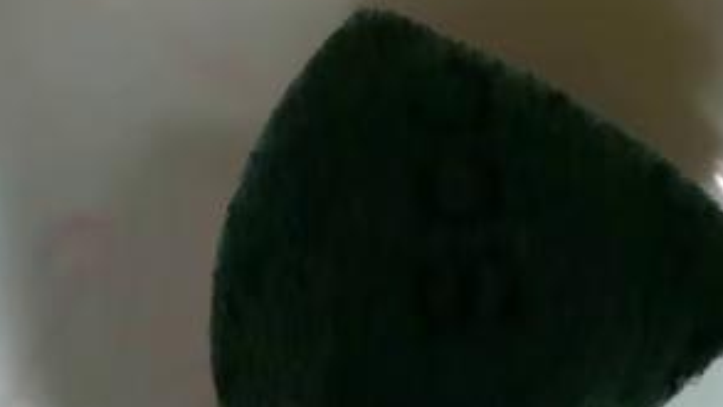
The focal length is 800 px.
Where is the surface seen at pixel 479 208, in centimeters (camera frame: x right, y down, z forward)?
(1.1, 0.1, 7.5)

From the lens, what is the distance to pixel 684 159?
11.3 cm

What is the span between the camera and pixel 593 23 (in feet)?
0.34

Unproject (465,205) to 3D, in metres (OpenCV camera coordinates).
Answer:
(0.010, 0.000, 0.075)

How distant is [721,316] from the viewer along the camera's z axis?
77 millimetres

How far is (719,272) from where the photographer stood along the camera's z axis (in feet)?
0.25

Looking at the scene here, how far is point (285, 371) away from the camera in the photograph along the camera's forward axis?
0.08 m

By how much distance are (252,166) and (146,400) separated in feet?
0.15

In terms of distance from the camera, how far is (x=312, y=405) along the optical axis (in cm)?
7.5

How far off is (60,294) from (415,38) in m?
0.06

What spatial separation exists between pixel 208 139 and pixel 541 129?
0.05 metres

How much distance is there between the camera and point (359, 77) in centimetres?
7.7

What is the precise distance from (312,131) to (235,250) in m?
0.01

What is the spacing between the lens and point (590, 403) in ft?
0.25

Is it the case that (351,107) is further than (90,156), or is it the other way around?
(90,156)

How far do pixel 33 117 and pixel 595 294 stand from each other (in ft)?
0.23

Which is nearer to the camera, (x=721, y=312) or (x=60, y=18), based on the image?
(x=721, y=312)

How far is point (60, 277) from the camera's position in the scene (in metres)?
0.11

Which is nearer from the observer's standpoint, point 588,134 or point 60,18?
point 588,134

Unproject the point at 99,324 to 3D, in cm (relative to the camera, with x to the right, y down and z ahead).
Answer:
(-3.5, 1.7, 10.9)

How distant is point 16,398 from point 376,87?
0.07m
